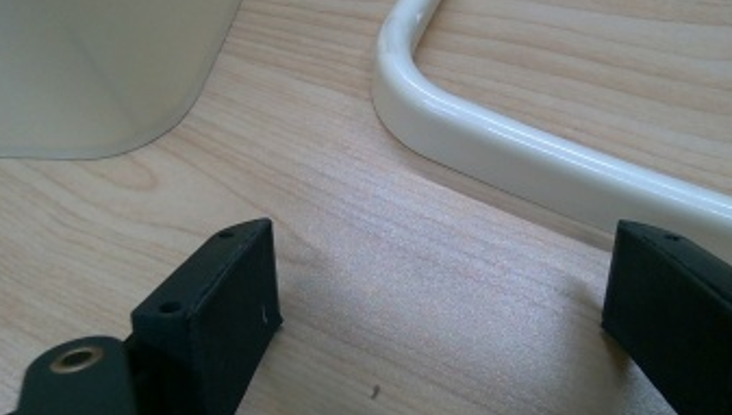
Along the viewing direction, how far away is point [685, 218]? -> 9.8 cm.
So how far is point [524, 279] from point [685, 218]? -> 3.7 cm.
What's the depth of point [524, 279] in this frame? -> 10.6 cm.
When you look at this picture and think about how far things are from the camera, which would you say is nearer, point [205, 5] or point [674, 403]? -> Point [674, 403].
